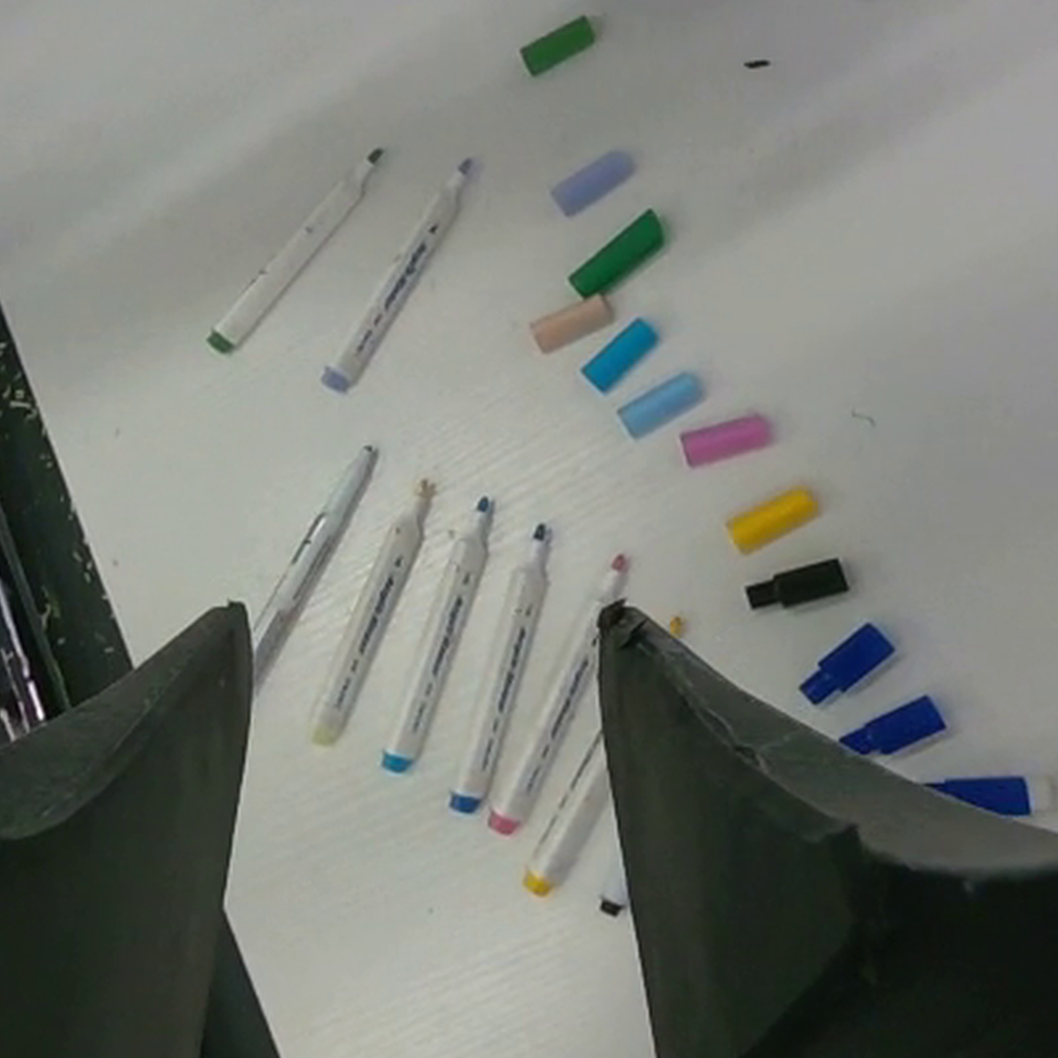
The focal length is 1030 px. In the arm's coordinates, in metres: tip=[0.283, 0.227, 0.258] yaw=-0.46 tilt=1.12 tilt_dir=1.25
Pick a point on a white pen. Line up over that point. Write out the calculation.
White pen: pixel (441, 645)
Going straight down, the gripper lands at: (617, 681)
Offset right in the image ≈ -0.066 m
Offset up in the image ≈ 0.014 m
Image right, in the arm's axes = (cos(yaw), sin(yaw)) = (cos(-0.46), sin(-0.46)) = (0.896, -0.444)
Image up, in the arm's axes = (-sin(yaw), cos(yaw)) = (0.444, 0.896)
Move = offset right × image right + offset up × image up = -0.066 × (0.896, -0.444) + 0.014 × (0.444, 0.896) = (-0.053, 0.042) m
Target = tip + move = (0.283, 0.227) + (-0.053, 0.042) = (0.230, 0.269) m
Length of the move = √((-0.053)² + 0.042²) = 0.068 m
Lined up already (within 0.02 m)? 0.068 ≥ 0.02, so no
